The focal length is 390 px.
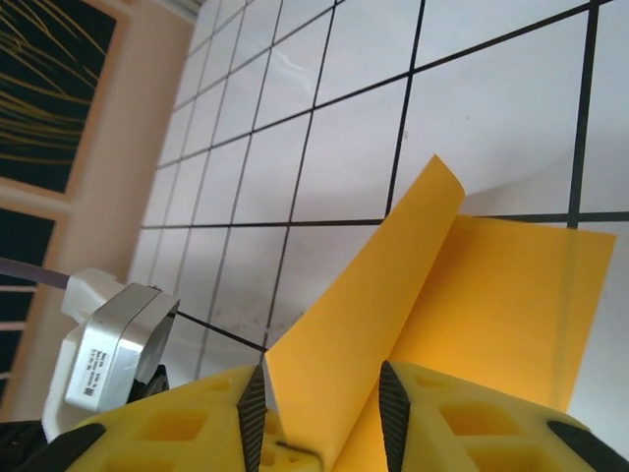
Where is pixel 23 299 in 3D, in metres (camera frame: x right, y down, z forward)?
(-0.429, 0.087, 0.566)

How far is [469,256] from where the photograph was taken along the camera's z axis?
190 millimetres

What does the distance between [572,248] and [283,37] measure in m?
0.354

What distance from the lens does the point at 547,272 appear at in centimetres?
16.2

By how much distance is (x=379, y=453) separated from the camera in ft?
0.634

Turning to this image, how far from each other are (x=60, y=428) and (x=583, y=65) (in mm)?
265

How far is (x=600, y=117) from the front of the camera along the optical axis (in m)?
0.160

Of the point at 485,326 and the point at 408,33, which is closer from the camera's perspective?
the point at 485,326

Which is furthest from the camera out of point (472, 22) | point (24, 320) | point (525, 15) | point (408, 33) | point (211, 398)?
point (24, 320)

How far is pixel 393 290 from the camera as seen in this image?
166mm

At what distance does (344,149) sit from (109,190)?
0.501 m

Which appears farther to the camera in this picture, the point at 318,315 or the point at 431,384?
the point at 318,315

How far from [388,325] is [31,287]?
0.607 meters

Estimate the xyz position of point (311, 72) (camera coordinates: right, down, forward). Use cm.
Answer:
(-0.3, -14.9, 34.3)

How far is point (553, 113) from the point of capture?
0.175 metres

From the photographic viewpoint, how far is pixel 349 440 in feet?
0.672

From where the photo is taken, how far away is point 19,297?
564mm

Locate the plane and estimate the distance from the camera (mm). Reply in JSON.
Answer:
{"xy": [393, 315], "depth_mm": 171}
